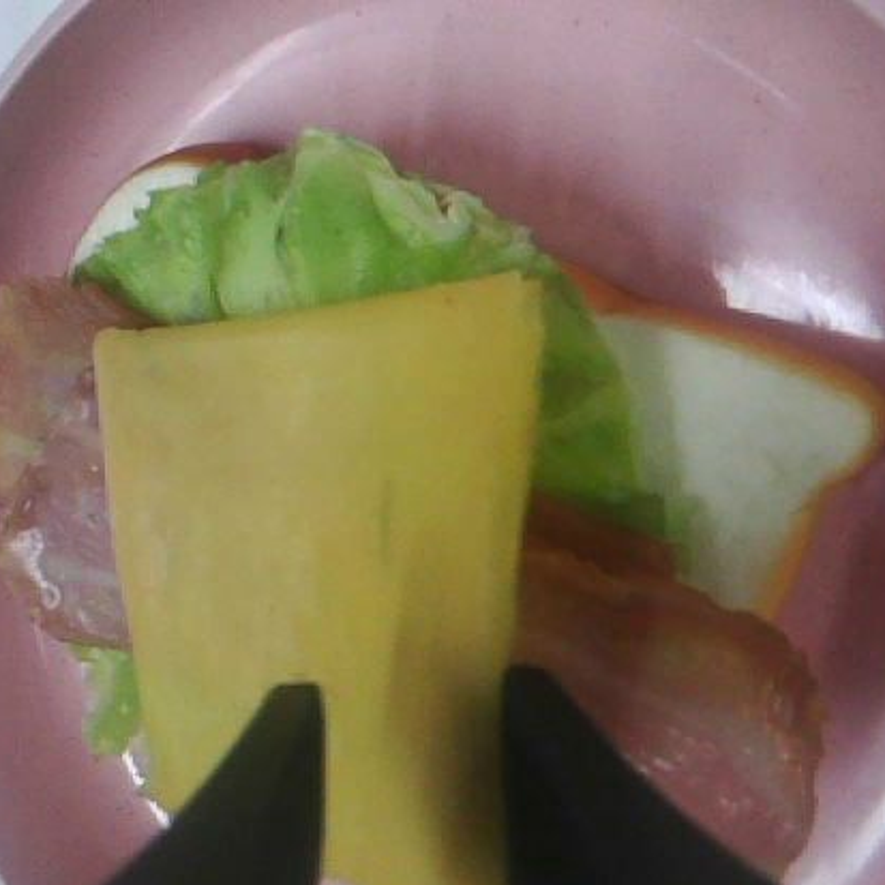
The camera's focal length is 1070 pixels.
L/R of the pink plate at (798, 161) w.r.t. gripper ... Right.
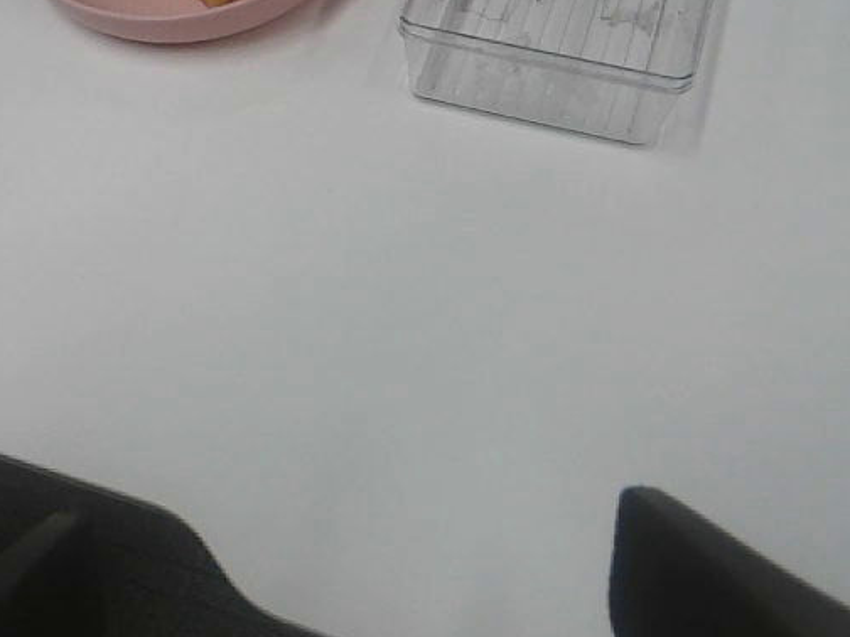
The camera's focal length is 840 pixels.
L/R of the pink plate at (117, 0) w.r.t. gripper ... Left.
